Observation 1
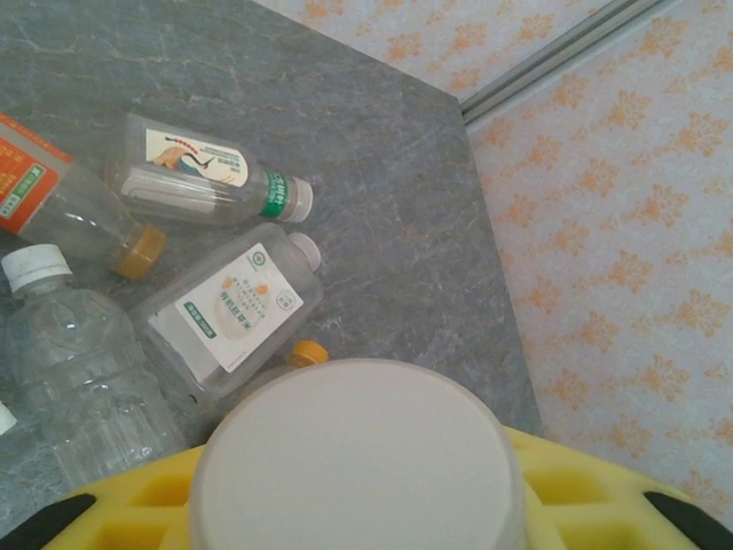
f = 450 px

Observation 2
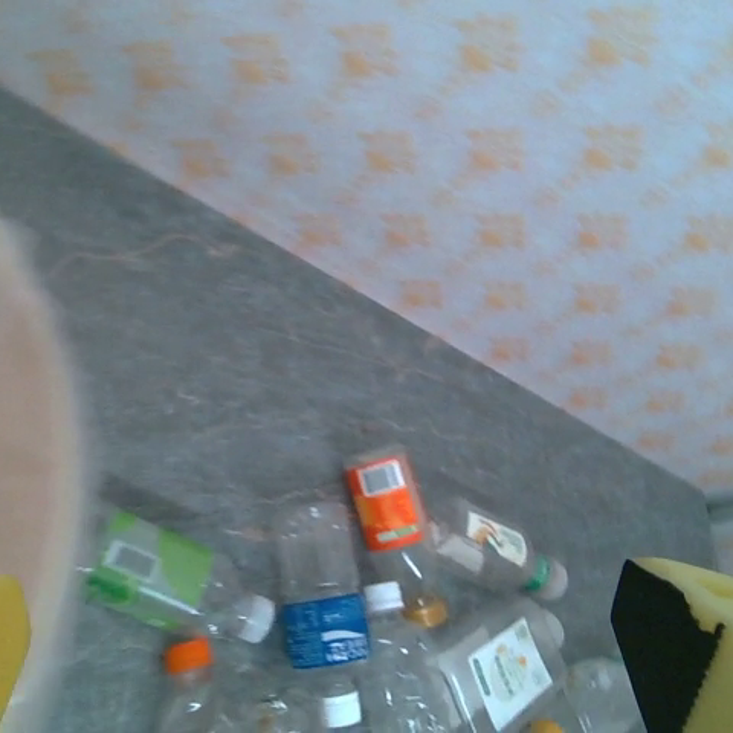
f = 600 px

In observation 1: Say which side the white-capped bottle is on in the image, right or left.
left
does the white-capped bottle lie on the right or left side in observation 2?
left
